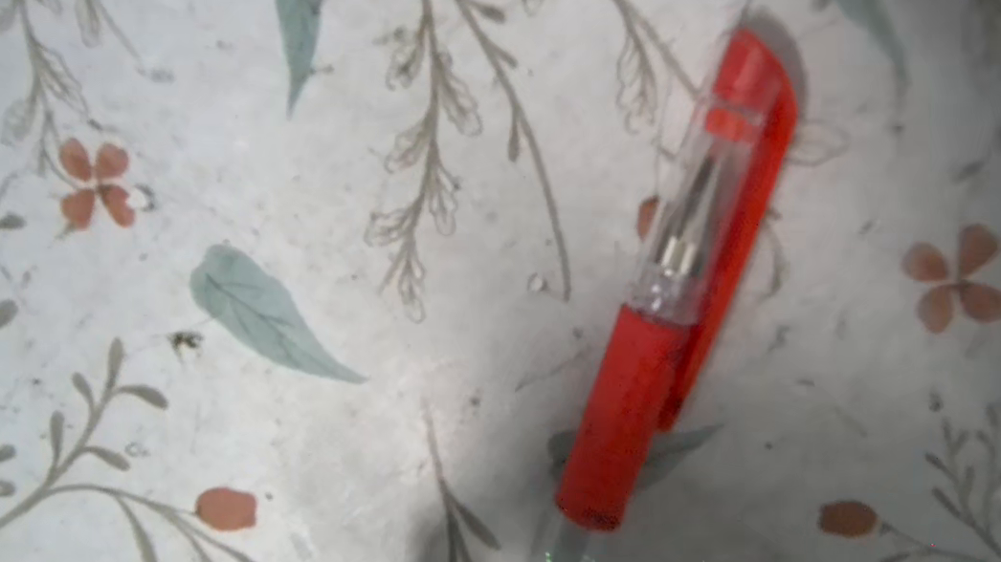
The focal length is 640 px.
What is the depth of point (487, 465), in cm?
10.1
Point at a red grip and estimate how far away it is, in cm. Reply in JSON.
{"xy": [637, 367], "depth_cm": 8.8}
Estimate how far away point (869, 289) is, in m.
0.09
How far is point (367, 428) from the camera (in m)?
0.10
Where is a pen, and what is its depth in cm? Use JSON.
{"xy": [701, 240], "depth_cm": 8.8}
